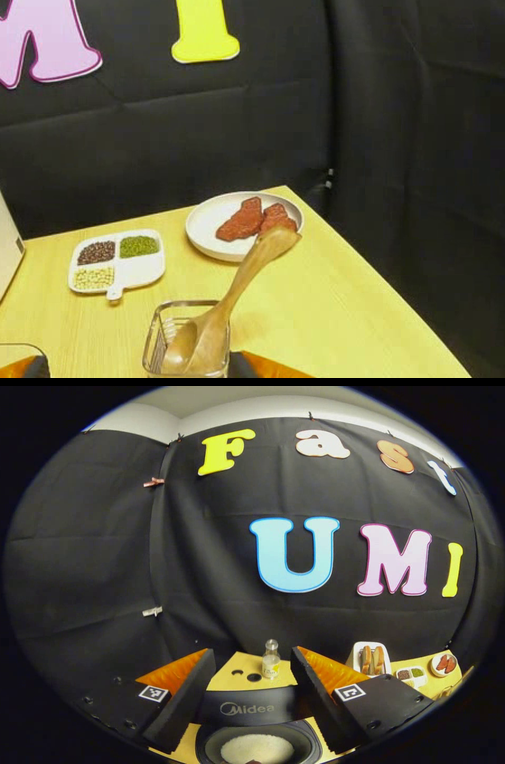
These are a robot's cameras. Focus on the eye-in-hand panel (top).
**Question:** Estimate the real-world distance between the wooden spoon at (x=233, y=289) and the spot at (x=197, y=224). A rough figure will do.
**Answer:** 33 centimetres

**Question:** Estimate the real-world distance between the pale wooden table at (x=368, y=318) and the spot at (x=392, y=36). A rough figure will do.
**Answer:** 74 centimetres

**Question:** Estimate the real-world distance between the spot at (x=197, y=104) and the spot at (x=9, y=131). A rough figure will do.
**Answer:** 42 centimetres

**Question:** Estimate the real-world distance between the spot at (x=12, y=32) and the spot at (x=110, y=130). A rough figure will do.
**Answer:** 32 centimetres

**Question:** Is the camera closer to the pale wooden table at (x=368, y=318) than to the spot at (x=12, y=32)?
**Answer:** yes

**Question:** Could you estimate how far the wooden spoon at (x=233, y=289) is from the camera? A rough figure will do.
**Answer:** 30 centimetres

**Question:** Need depth of the spot at (x=59, y=116) from the camera. A rough figure will do.
**Answer:** 65 centimetres

